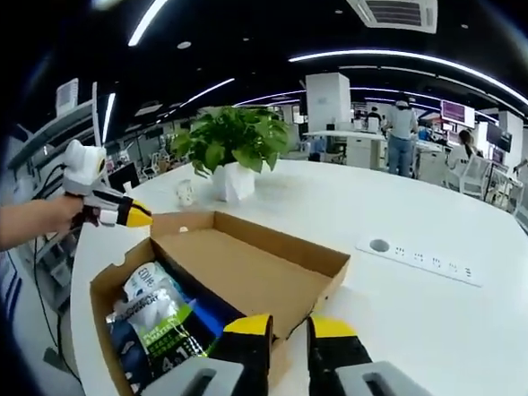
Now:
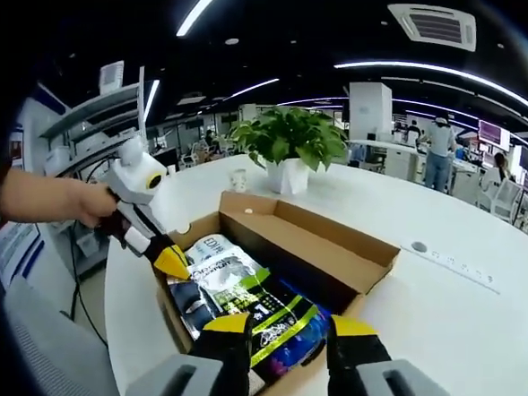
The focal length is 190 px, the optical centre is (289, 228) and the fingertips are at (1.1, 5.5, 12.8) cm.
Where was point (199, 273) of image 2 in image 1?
[131, 310]
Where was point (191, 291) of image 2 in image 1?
[125, 329]
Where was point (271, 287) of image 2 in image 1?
[191, 327]
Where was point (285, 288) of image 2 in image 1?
[205, 329]
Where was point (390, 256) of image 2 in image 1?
[339, 265]
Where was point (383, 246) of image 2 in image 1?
[330, 254]
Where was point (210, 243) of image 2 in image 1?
[143, 274]
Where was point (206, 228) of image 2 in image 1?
[140, 257]
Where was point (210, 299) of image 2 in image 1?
[138, 340]
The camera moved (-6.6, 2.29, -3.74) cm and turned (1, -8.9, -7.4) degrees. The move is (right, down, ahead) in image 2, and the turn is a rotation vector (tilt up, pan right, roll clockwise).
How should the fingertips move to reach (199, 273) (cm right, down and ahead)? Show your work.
Same point in image 1: (131, 310)
Lens distortion: too large to triangulate
Depth by eye ≈ 22.2 cm
Right of the camera ≈ -11.7 cm
Down from the camera ≈ 5.9 cm
Offset = (right, down, depth) - fingertips = (-11.7, 5.9, 22.2) - (1.1, 5.5, 12.8) = (-12.8, 0.4, 9.4) cm
Would closing now pinch that exact spot? no
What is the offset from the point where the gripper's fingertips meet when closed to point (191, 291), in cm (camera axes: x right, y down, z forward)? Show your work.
Same point in image 1: (125, 329)
Lens distortion: too large to triangulate
Depth by eye ≈ 19.3 cm
Right of the camera ≈ -11.5 cm
Down from the camera ≈ 7.5 cm
Offset = (right, down, depth) - fingertips = (-11.5, 7.5, 19.3) - (1.1, 5.5, 12.8) = (-12.6, 2.0, 6.5) cm
Would closing now pinch that exact spot? no
